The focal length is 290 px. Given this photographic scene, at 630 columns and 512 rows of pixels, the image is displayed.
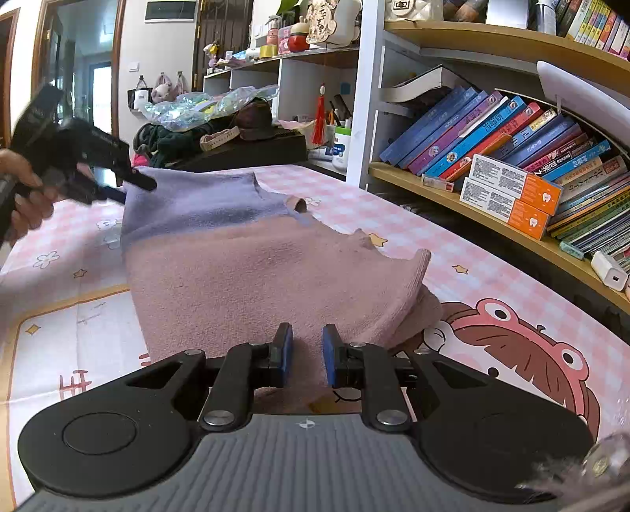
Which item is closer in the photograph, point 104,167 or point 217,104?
point 104,167

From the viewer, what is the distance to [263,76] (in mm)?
1011

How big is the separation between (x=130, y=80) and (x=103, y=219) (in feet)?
7.933

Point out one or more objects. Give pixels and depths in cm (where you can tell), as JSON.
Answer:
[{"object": "garment", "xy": [244, 276]}, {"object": "white upright post", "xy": [364, 99], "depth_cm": 46.4}, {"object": "bookshelf", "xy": [453, 198], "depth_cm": 41.2}, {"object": "pink checked tablecloth", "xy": [394, 221], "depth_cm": 40.4}]

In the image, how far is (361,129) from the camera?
49.3 centimetres

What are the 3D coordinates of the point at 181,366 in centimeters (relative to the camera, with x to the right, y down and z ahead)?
(-3.5, 3.0, 7.5)

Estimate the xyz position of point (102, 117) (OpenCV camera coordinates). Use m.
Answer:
(-2.102, -1.506, 2.264)

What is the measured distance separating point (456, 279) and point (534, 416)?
25.9 centimetres

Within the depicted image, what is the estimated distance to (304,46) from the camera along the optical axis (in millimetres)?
636

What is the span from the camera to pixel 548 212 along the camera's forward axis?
289 mm

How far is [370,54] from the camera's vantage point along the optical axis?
1.374 ft

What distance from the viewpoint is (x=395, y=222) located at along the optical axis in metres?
0.400

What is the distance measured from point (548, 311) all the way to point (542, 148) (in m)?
0.249

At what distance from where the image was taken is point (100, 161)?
0.725 feet

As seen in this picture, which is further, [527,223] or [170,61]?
[170,61]

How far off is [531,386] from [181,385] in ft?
0.746

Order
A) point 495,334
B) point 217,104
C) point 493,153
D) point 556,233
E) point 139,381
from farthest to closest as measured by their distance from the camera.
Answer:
point 217,104 > point 493,153 > point 556,233 > point 495,334 > point 139,381

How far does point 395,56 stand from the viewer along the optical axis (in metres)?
0.457
